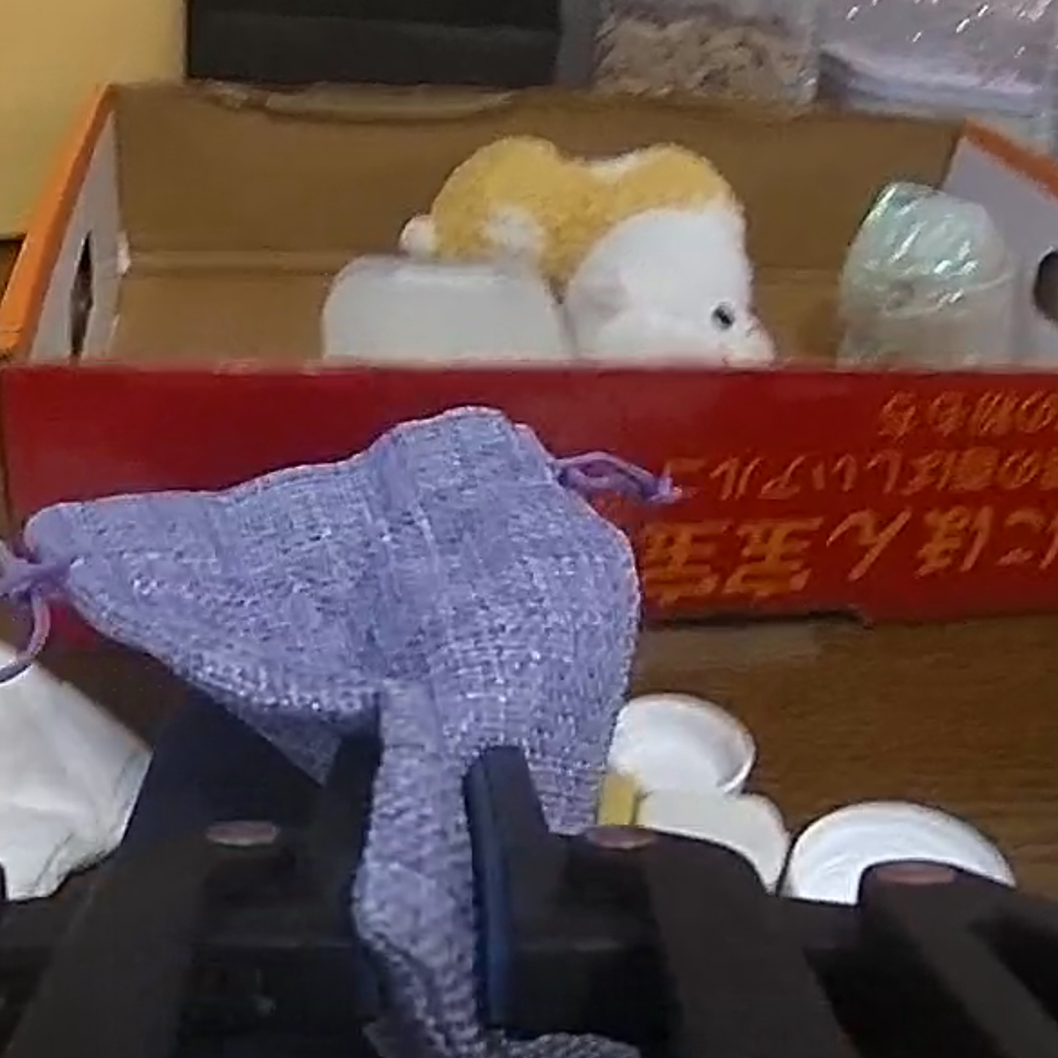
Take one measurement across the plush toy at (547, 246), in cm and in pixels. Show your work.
Physical span ≈ 11.3 cm
Edges: (404, 238), (749, 259)
Span in the image = √((749 − 404)² + (259 − 238)²) = 346 px
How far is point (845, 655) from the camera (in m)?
0.30
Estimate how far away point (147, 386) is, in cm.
24.8
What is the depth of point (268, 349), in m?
0.42
